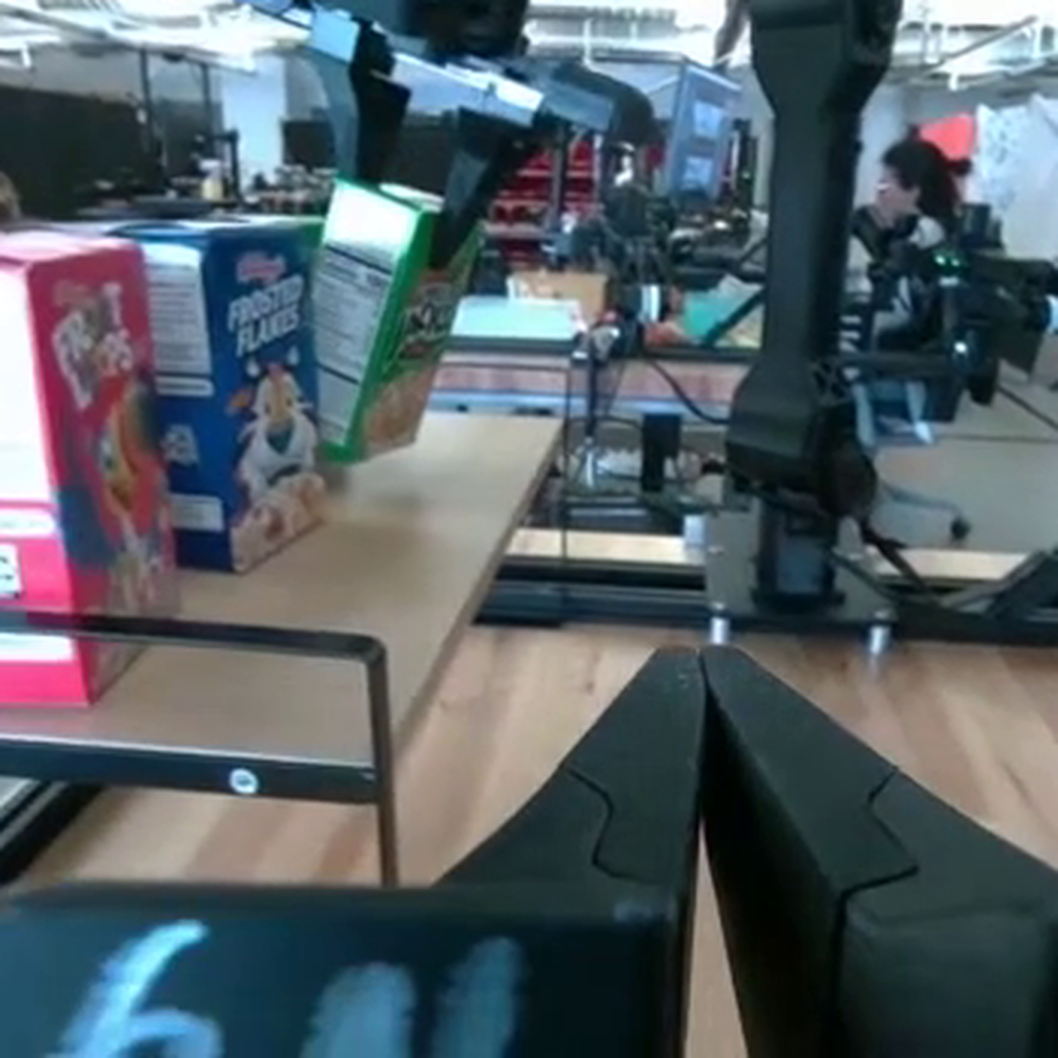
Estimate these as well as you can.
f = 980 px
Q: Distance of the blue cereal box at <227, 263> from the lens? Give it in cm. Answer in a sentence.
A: The depth of the blue cereal box at <227, 263> is 34 cm.
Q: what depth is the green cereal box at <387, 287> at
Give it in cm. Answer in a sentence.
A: The range from the camera to the green cereal box at <387, 287> is 41 cm.
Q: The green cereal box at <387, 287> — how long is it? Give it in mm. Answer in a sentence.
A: The real-world length of the green cereal box at <387, 287> comes to approximately 120 mm.
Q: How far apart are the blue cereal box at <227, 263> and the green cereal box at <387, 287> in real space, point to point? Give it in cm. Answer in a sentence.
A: Taking depth into account, the blue cereal box at <227, 263> and the green cereal box at <387, 287> are 8 cm apart.
